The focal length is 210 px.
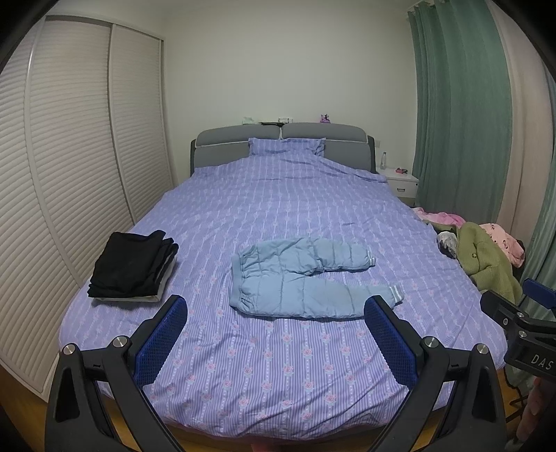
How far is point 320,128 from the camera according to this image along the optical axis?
75.40 inches

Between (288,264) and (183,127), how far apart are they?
2292mm

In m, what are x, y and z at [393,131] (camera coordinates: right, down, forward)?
(1.353, -1.208, 1.975)

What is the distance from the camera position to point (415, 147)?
202.2cm

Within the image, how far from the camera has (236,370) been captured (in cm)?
45.1

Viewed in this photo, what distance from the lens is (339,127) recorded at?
6.286 feet

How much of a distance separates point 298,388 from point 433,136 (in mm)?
2285

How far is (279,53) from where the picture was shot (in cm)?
168.1

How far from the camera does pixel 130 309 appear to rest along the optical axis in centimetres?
58.3

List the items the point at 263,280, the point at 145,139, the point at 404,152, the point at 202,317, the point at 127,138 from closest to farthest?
the point at 202,317 < the point at 263,280 < the point at 127,138 < the point at 145,139 < the point at 404,152

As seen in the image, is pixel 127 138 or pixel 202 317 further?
pixel 127 138

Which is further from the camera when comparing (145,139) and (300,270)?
(145,139)

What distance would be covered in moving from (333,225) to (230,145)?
1.504 m

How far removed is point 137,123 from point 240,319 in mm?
2122

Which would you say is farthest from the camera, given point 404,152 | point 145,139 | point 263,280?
point 404,152

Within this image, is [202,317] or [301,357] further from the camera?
[202,317]

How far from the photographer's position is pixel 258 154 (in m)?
1.895

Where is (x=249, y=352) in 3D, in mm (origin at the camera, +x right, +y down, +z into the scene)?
(-67, 300, 493)

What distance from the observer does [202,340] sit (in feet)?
1.688

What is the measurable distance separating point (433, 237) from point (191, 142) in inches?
92.97

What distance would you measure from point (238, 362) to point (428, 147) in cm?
237.2

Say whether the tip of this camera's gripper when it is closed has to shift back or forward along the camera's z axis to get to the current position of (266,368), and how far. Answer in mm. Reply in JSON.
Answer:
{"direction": "forward", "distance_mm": 324}

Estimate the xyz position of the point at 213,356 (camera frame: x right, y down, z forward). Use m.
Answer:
(-0.163, 0.314, 0.481)

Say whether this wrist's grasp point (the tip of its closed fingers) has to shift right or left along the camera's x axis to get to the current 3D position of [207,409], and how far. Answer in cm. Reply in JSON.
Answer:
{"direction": "left", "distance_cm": 16.2}

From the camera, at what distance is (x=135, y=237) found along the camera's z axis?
0.741m

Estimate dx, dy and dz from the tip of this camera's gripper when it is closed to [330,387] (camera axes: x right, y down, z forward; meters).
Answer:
(0.129, 0.320, 0.267)

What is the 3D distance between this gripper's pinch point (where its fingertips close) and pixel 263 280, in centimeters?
53.1
